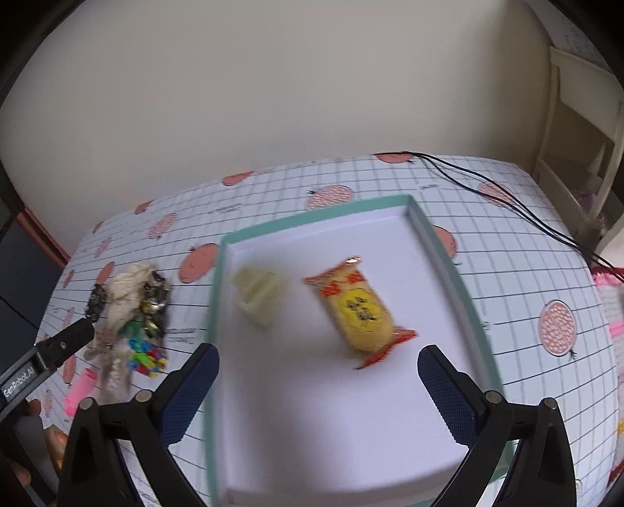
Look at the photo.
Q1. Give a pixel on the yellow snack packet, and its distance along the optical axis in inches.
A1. <361, 310>, 7.3in

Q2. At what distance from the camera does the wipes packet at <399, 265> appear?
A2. I can't answer that: there isn't a wipes packet in the photo.

